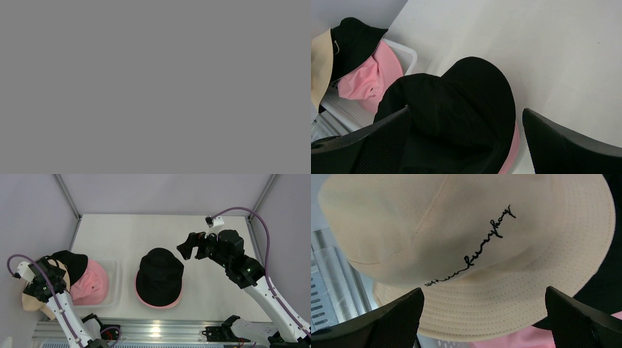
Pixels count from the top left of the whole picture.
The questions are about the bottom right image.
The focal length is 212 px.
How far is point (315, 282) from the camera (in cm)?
30.5
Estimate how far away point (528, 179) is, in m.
0.147
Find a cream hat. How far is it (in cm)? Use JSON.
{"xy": [474, 215], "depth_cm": 12.7}
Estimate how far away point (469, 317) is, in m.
0.204
